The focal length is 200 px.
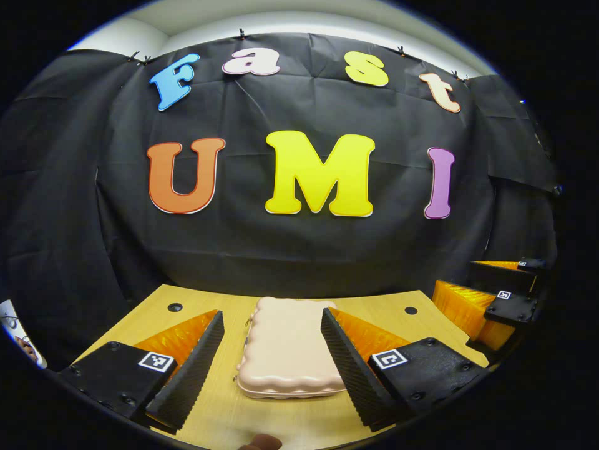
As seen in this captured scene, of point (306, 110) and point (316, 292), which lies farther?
point (316, 292)

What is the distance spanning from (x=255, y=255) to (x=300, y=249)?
14.1 centimetres

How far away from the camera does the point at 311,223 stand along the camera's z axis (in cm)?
59.3

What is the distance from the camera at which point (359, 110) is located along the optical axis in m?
0.53

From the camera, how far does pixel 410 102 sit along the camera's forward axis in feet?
1.74

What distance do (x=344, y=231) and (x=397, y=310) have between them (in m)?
0.37

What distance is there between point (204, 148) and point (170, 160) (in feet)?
0.44

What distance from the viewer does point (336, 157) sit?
1.826 ft

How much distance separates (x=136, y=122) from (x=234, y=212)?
0.60 metres

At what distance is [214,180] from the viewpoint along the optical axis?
554 mm

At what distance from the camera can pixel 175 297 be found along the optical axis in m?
0.54

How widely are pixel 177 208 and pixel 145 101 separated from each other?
568 mm

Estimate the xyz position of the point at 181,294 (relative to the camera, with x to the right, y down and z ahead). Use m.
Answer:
(-0.410, 0.280, 0.567)

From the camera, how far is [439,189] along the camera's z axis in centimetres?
59.3

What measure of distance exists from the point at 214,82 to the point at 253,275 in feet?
2.63

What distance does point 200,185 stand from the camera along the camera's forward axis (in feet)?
1.81

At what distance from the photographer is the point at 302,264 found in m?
0.61

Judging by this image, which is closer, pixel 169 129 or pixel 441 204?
pixel 169 129

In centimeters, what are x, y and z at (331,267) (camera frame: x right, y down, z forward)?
(10.7, 15.7, 62.4)

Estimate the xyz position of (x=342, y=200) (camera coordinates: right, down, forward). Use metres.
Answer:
(0.132, -0.084, 0.584)
